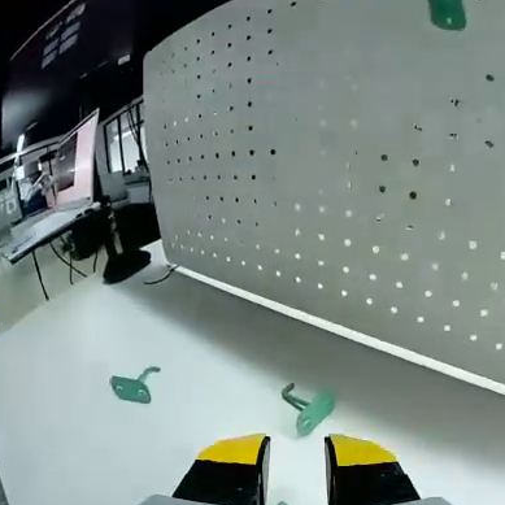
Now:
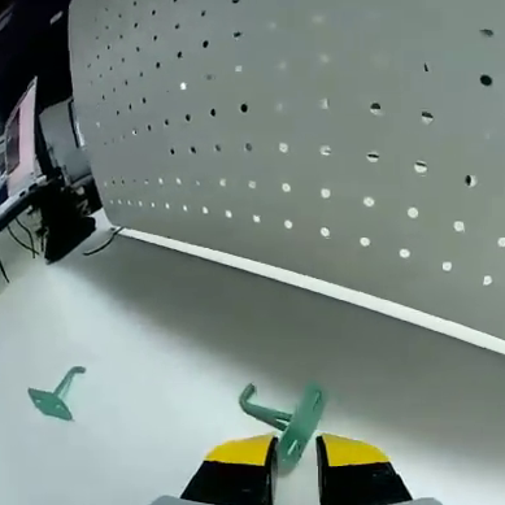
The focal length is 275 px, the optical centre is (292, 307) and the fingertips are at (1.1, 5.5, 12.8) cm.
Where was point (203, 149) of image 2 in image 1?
[249, 204]
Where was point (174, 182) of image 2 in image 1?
[225, 231]
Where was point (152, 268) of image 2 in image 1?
[207, 302]
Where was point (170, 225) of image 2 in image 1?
[220, 267]
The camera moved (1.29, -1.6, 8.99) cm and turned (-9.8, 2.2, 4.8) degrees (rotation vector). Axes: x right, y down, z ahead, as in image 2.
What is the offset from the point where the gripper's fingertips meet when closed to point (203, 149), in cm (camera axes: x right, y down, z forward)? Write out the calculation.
Match in image 1: (249, 204)
Lens distortion: too large to triangulate
Depth by eye ≈ 16.2 cm
Right of the camera ≈ -6.3 cm
Down from the camera ≈ -11.0 cm
Offset = (right, down, depth) − fingertips = (-6.3, -11.0, 16.2) − (1.1, 5.5, 12.8) = (-7.4, -16.5, 3.4) cm
Between the fingers? no
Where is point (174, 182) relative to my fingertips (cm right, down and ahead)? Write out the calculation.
Match in image 1: (225, 231)
Lens distortion: too large to triangulate
Depth by eye ≈ 19.7 cm
Right of the camera ≈ -9.9 cm
Down from the camera ≈ -10.4 cm
Offset = (right, down, depth) − fingertips = (-9.9, -10.4, 19.7) − (1.1, 5.5, 12.8) = (-11.0, -15.9, 6.9) cm
Between the fingers? no
